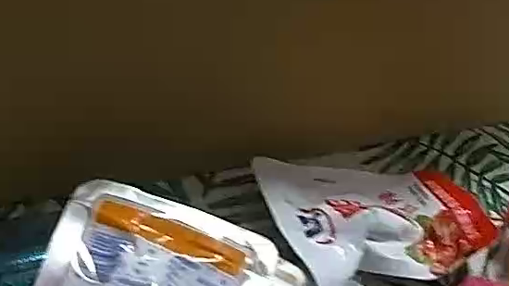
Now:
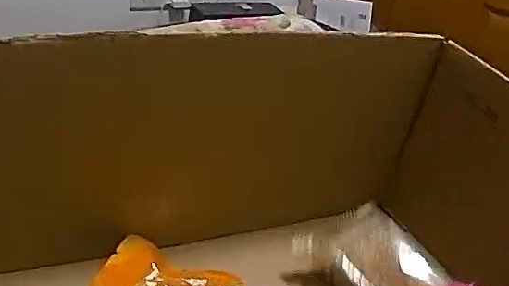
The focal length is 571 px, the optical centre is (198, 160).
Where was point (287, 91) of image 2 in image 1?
out of view
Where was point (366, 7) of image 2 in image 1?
out of view
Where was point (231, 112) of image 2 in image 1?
out of view
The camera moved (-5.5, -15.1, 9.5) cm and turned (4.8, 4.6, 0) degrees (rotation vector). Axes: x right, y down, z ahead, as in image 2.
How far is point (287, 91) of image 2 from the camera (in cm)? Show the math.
Same point in image 1: out of view, so can't triangulate
Depth by eye ~ 28.7 cm
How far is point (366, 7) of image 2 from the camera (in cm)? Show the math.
Same point in image 1: out of view, so can't triangulate
Depth by eye ~ 192.6 cm
